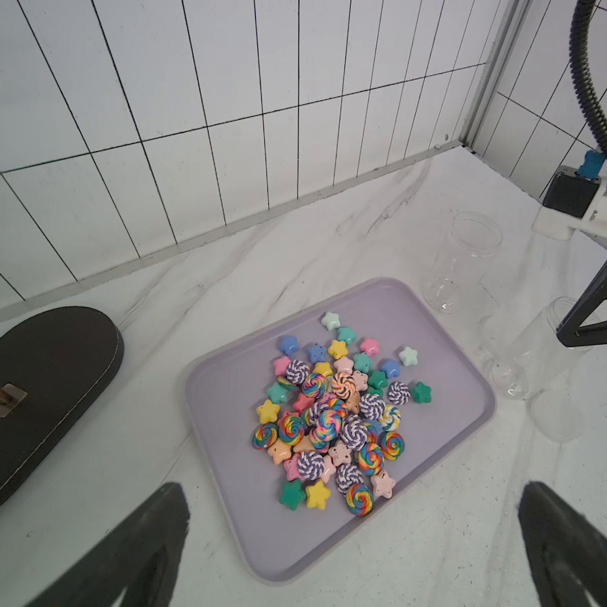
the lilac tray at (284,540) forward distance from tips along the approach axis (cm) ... 11.5
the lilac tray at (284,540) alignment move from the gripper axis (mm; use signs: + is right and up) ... (-54, -216)
